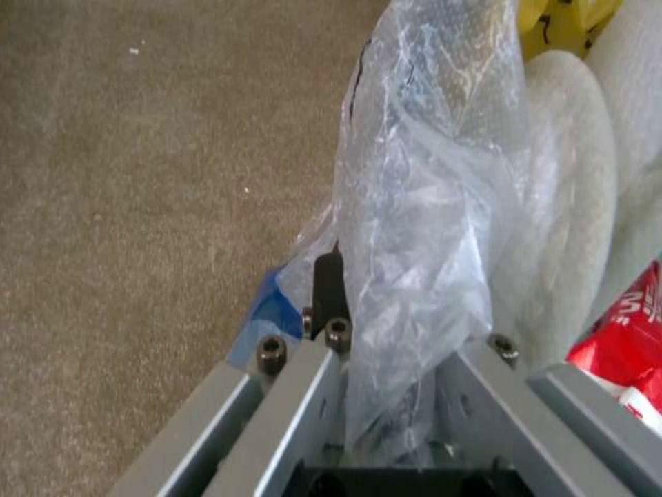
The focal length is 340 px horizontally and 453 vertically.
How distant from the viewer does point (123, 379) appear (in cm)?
29.9

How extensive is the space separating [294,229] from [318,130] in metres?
0.144

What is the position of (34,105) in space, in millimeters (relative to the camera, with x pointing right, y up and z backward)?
(-352, 129, -398)

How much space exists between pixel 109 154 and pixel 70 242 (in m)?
0.096

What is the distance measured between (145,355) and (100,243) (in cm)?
10.8

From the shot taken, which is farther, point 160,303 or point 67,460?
point 160,303

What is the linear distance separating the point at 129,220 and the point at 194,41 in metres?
0.262

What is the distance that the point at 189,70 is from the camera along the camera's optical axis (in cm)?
48.3

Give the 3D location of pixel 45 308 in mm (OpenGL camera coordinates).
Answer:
(-263, -41, -308)

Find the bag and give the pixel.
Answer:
(427, 228)

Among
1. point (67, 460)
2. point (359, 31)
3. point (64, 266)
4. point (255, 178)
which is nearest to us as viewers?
point (67, 460)

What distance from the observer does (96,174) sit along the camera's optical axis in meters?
0.378

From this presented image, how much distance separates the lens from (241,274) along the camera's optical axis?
369mm

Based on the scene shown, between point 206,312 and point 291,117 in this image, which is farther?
point 291,117

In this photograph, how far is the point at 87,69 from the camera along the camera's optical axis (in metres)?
0.440

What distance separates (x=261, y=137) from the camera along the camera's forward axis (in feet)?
1.512

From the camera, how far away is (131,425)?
0.286 metres

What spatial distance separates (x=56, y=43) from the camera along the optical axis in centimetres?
44.6
